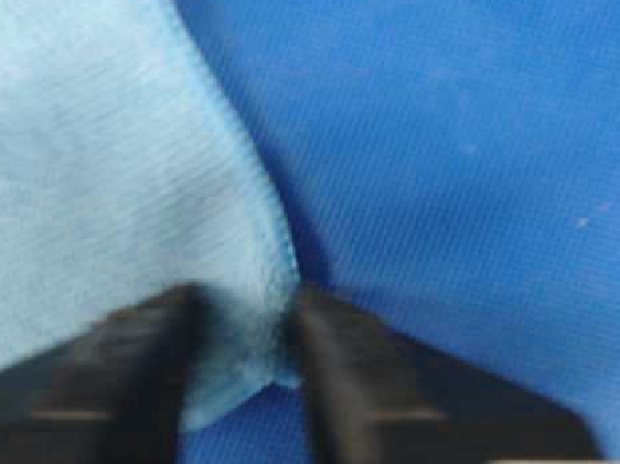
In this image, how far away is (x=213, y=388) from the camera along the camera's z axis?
158 millimetres

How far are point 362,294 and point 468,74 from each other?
4.6cm

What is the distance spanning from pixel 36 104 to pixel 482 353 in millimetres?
95

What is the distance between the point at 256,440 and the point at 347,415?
0.200 ft

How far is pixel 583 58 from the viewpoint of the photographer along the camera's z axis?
16.8 cm

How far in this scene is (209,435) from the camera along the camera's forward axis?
0.162 meters

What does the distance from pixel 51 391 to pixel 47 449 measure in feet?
0.050

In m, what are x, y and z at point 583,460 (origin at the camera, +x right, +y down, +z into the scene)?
(0.025, 0.021, 0.080)

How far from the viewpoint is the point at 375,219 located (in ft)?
0.538

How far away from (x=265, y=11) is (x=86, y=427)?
0.104 m

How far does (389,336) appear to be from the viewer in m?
0.120

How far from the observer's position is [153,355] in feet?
0.363

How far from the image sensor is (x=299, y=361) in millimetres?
147

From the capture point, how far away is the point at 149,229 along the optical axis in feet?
0.535

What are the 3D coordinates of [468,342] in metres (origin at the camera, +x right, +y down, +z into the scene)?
(0.029, 0.021, 0.163)

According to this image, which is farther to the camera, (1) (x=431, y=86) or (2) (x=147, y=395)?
(1) (x=431, y=86)

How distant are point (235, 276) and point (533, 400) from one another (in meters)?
0.078

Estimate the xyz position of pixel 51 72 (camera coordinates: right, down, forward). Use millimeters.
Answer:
(-48, -30, 162)

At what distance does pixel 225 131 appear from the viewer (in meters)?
0.166

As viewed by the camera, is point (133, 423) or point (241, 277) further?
point (241, 277)

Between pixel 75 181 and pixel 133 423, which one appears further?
pixel 75 181
